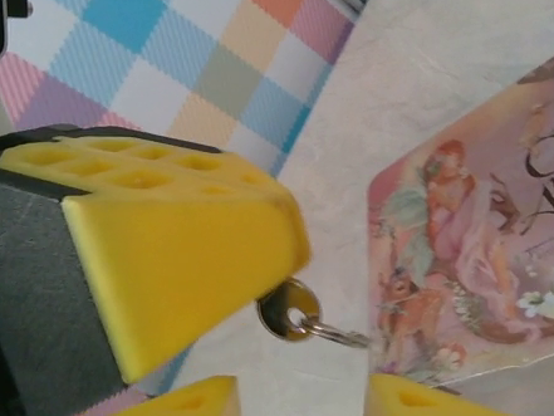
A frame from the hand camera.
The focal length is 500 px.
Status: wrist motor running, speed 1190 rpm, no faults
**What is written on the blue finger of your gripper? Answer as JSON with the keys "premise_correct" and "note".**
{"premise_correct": false, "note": "The gripper finger is yellow, not blue, and no writing is visible on it."}

**Point [298, 45] and point [483, 352]: which of them is farther from the lens?**
point [298, 45]

**How much deeper does point [437, 136] sit in the image than the pink tin @ [550, 238]? In cm, please.**
10.7

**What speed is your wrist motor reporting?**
1190 rpm

**Need depth of the key @ [289, 317] from the camera. In cm, please.**
10.2

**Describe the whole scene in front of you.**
My yellow gripper is over a pale surface, with a small metal object on a ring just beyond its tip. To the right is a pink item decorated with a fairy and a fawn, and a multicoloured checked cloth lies at the upper left.

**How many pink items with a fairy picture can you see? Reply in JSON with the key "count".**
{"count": 1}

